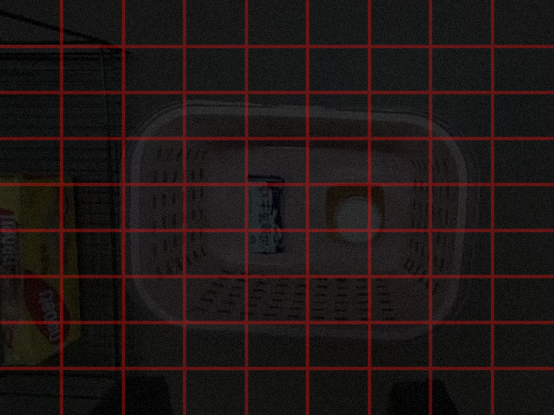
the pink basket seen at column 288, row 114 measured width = 19.8 cm
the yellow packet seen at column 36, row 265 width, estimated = 9.0 cm
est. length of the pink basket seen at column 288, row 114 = 30.0 cm
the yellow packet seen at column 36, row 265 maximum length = 20.3 cm
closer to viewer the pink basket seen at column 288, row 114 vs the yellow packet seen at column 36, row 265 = The pink basket
